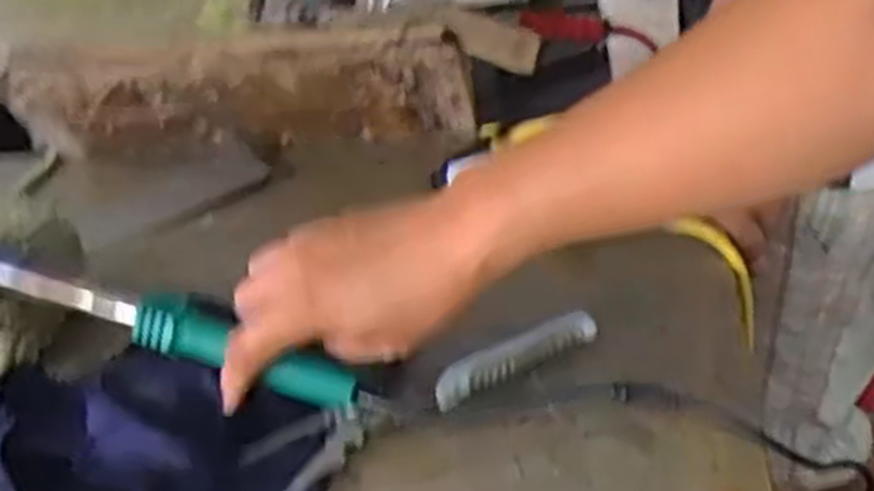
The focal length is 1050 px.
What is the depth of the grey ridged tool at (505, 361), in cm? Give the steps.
Opposite edges: (434, 395), (594, 319)
Actual size across the line of sight ≈ 10.0 cm
Size in pixels = √((594 − 434)² + (395 − 319)²) = 177 px
Depth = focal length × actual size / size in pixels = 1050 × 10.0 / 177 = 59.3 cm
